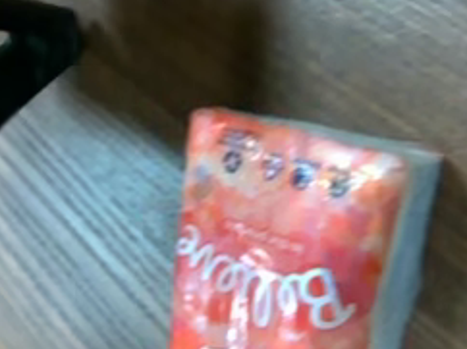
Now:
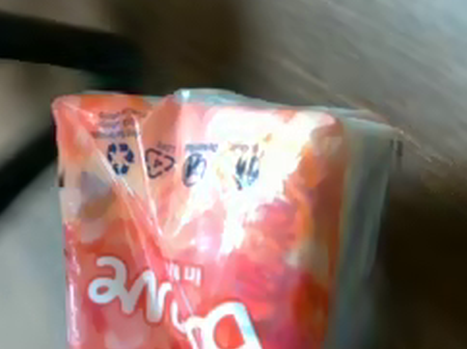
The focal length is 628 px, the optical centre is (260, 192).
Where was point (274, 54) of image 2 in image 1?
[303, 58]
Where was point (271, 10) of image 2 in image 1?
[302, 18]
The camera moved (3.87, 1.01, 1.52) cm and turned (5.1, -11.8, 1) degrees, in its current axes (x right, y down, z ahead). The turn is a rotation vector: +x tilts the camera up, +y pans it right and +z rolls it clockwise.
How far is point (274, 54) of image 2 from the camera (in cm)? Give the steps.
In image 1: (303, 58)
Lens distortion: small
With the camera's turn undone = (303, 58) rotated by (-5.1, 11.8, -1) degrees = (433, 110)
Parallax in x = 433 - 274 = 159 px
Pixels from centre = 433 - 260 = 173 px
Depth = (focal length * move right - pixels from centre * move ahead) / parallax = (628 * 3.87 - 173 * 1.52) / 159 = (2430.36 - 262.96) / 159 = 2167.4 / 159 = 13.6 cm
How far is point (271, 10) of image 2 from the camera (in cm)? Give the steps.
In image 1: (302, 18)
Lens distortion: small
With the camera's turn undone = (302, 18) rotated by (-5.1, 11.8, -1) degrees = (431, 70)
Parallax in x = 431 - 271 = 160 px
Pixels from centre = 431 - 260 = 171 px
Depth = (focal length * move right - pixels from centre * move ahead) / parallax = (628 * 3.87 - 171 * 1.52) / 160 = (2430.36 - 259.92) / 160 = 2170.44 / 160 = 13.6 cm
